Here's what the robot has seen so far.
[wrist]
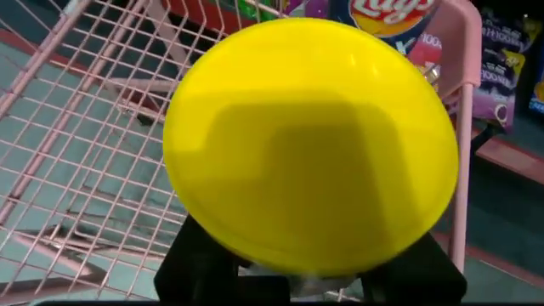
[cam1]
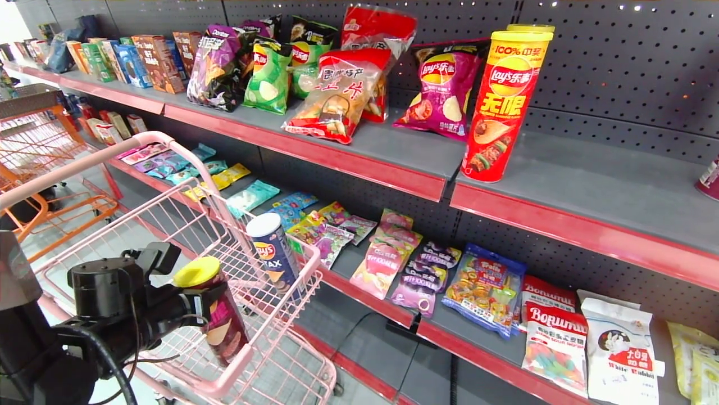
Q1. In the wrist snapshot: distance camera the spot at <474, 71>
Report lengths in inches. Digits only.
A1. 8

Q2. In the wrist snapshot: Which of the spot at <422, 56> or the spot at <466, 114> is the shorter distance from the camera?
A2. spot at <466, 114>

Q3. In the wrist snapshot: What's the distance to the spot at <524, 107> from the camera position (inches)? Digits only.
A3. 19

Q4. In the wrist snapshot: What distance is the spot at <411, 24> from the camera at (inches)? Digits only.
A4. 6

